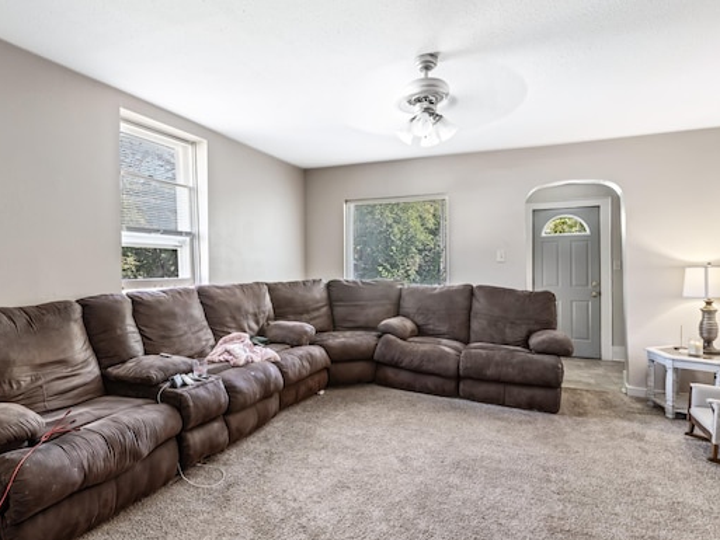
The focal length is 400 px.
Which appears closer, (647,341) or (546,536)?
(546,536)

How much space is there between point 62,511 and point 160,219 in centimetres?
239

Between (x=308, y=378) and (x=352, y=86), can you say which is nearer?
(x=352, y=86)

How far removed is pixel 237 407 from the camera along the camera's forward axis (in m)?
2.49

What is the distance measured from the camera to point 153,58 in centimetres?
244

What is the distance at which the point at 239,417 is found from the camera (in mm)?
2539

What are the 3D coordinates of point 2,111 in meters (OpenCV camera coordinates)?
(-2.02, -0.89, 2.30)

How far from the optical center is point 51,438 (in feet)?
5.35

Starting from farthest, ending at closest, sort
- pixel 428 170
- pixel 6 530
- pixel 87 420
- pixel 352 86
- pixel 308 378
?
pixel 428 170 > pixel 308 378 > pixel 352 86 > pixel 87 420 > pixel 6 530

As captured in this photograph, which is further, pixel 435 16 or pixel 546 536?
pixel 435 16

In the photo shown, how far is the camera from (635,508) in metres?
1.82

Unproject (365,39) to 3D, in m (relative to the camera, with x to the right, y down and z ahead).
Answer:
(0.03, -1.26, 2.20)

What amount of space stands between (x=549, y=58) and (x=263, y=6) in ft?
5.43

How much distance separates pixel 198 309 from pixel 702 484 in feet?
11.1

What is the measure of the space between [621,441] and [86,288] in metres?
3.72

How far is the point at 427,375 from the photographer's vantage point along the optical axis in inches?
139

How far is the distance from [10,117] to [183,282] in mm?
1685

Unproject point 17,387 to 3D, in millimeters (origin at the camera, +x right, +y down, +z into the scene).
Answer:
(-1694, 586, 1985)

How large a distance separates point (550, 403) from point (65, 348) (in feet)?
10.9

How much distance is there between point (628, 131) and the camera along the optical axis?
143 inches

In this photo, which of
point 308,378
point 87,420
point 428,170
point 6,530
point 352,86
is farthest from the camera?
point 428,170

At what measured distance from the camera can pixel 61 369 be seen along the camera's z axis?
2172mm

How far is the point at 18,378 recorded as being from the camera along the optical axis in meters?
2.00
